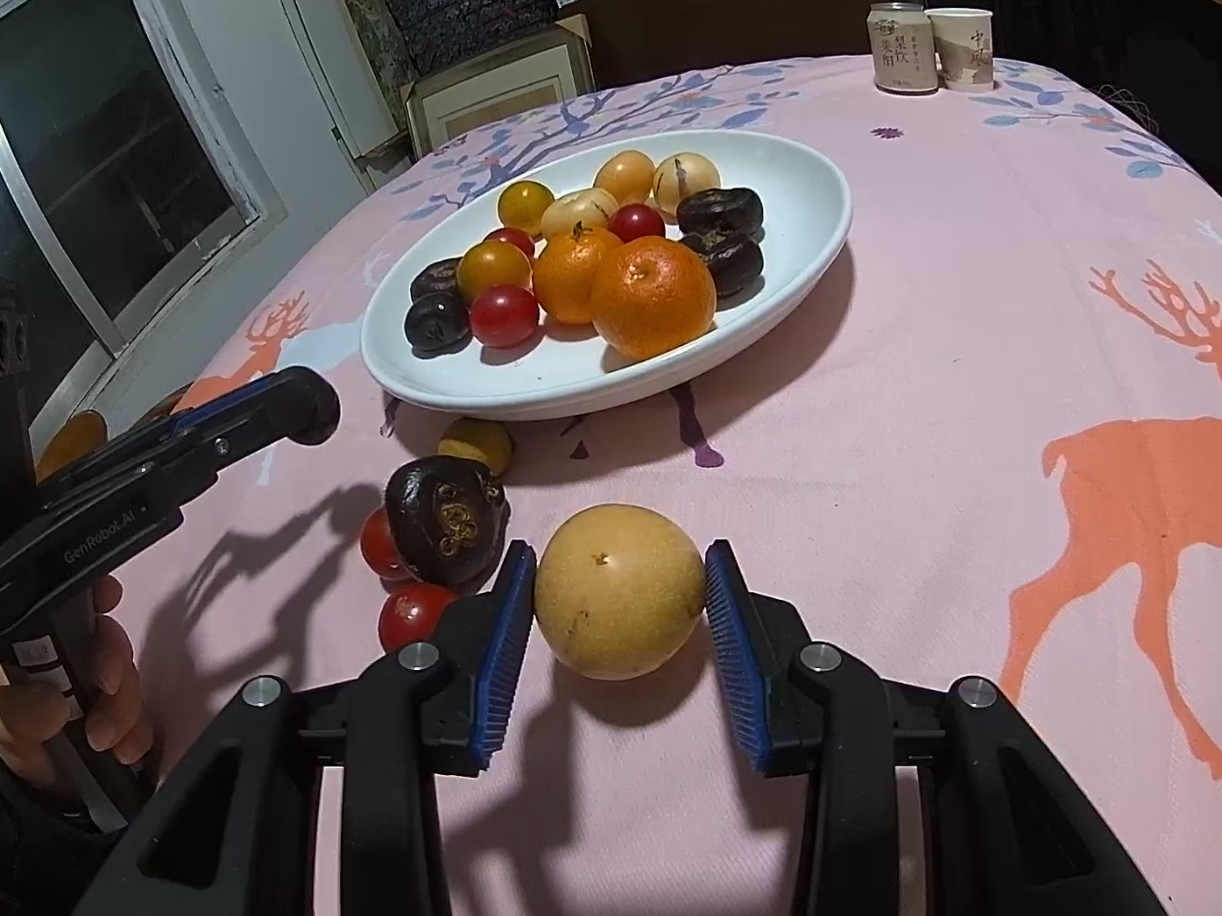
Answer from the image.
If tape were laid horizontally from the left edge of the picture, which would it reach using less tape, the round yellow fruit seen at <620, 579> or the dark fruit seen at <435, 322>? the dark fruit
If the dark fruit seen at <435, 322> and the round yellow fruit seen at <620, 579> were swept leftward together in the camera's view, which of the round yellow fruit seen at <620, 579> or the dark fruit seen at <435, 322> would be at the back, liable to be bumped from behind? the round yellow fruit
